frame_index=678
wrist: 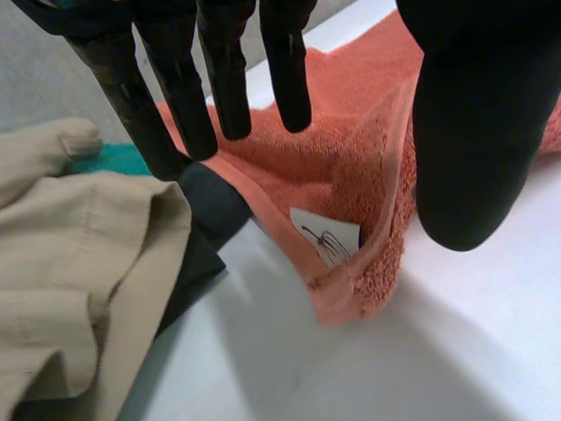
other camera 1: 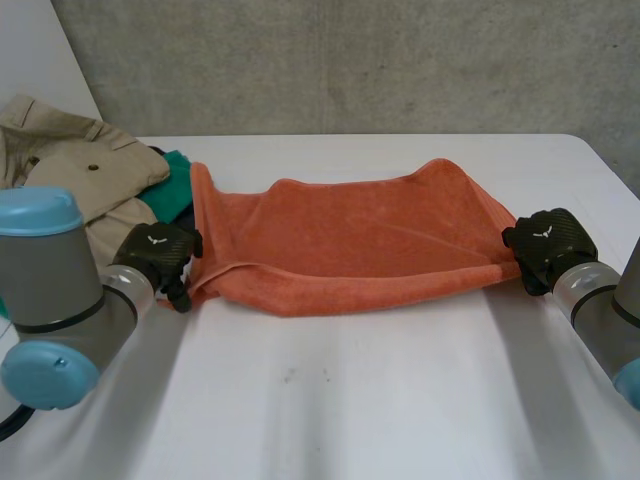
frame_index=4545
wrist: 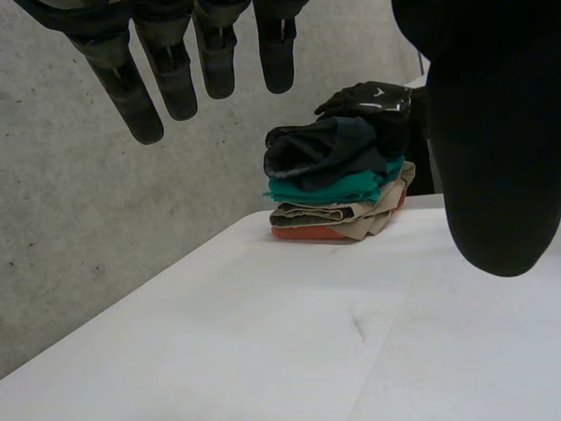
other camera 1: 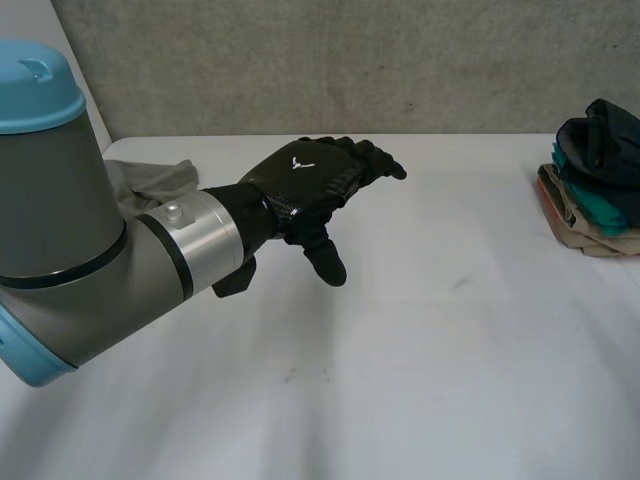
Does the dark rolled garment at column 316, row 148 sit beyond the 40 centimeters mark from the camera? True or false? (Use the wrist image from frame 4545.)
True
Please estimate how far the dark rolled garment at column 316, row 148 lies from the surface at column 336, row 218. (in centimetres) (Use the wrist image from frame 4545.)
Approximately 12.1 centimeters
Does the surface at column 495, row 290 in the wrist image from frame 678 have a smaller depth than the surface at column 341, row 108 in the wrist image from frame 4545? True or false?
True
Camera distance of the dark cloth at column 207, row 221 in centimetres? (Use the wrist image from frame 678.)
Approximately 25.2 centimeters
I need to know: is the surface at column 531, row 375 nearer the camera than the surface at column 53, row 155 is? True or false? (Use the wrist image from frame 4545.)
True
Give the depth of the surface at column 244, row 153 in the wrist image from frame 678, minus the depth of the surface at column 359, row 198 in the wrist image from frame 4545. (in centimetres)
-30.3 centimeters
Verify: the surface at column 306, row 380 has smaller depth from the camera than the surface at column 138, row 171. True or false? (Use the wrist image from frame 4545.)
True
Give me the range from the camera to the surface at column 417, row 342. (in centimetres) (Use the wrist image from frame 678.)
Approximately 14.3 centimeters
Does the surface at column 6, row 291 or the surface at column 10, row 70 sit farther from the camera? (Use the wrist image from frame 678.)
The surface at column 10, row 70
